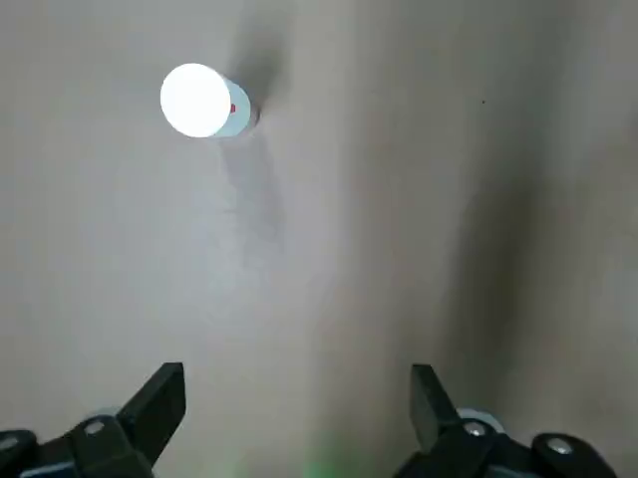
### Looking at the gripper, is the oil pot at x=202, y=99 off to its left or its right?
That's left.

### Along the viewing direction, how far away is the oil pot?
Close to 12.7 inches.

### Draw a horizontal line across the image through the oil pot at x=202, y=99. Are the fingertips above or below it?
In the image, the fingertips are below the oil pot at x=202, y=99.

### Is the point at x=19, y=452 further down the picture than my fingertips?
Yes.

